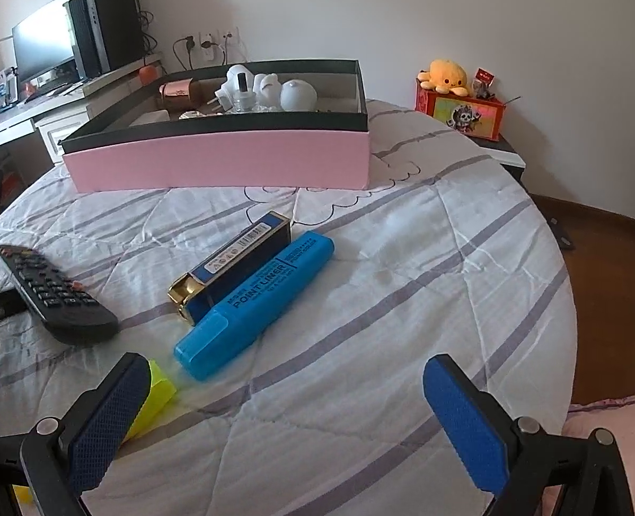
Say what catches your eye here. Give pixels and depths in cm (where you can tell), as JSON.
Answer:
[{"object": "blue highlighter", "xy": [254, 304], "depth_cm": 14.7}, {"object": "monitor", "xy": [42, 39]}, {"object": "yellow highlighter", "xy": [153, 400]}, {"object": "dark blue box", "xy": [238, 262], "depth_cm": 16.3}, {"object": "yellow plush", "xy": [445, 76], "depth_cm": 95.6}]

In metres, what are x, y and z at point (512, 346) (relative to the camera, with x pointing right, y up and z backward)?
(0.097, -0.042, -0.136)

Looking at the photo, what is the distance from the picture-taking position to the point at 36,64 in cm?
91.8

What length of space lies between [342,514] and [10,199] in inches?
100.79

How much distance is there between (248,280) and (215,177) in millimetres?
118

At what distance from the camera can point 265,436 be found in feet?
0.362

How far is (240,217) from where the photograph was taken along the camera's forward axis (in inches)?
8.44

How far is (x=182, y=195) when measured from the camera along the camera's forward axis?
237 millimetres

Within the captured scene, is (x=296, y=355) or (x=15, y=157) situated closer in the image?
(x=296, y=355)

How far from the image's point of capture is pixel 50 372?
122 millimetres

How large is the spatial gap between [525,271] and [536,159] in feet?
5.052

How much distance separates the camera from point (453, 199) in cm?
22.5

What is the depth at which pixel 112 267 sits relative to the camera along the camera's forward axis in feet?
0.590

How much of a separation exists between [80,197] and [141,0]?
4.403ft

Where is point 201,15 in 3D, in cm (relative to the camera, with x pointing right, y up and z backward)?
(-44.0, 99.4, -99.4)

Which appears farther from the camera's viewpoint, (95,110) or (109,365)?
(95,110)

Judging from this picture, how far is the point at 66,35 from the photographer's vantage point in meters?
0.857
